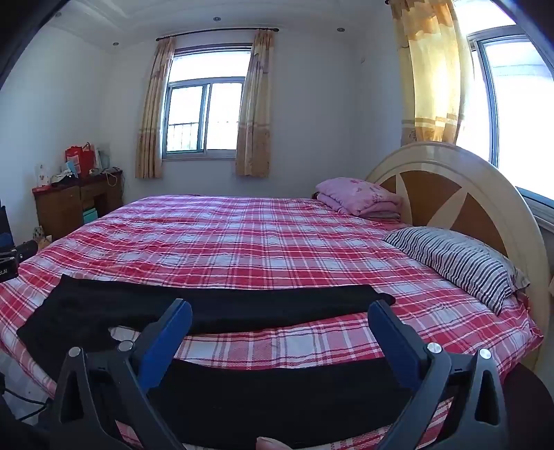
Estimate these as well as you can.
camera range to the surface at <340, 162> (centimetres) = 236.6
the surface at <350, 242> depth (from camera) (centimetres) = 81.2
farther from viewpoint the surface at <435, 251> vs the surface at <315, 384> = surface at <435, 251>
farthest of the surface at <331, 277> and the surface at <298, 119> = surface at <298, 119>
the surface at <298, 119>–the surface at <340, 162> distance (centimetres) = 71.1
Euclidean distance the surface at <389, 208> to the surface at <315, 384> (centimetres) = 124.9
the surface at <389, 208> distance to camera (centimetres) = 122.4
